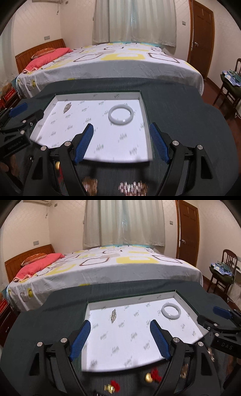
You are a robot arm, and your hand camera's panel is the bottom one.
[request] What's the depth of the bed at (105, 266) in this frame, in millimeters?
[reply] It's about 482 mm away.
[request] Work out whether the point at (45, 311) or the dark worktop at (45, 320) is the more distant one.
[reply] It would be the point at (45, 311).
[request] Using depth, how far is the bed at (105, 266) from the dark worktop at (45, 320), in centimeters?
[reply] That's roughly 39.6 cm.
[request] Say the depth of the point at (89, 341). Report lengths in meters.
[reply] Around 0.203 m.
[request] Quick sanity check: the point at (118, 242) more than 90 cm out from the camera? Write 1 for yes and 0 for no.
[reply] 1
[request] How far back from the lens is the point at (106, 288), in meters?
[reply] 0.431 m.
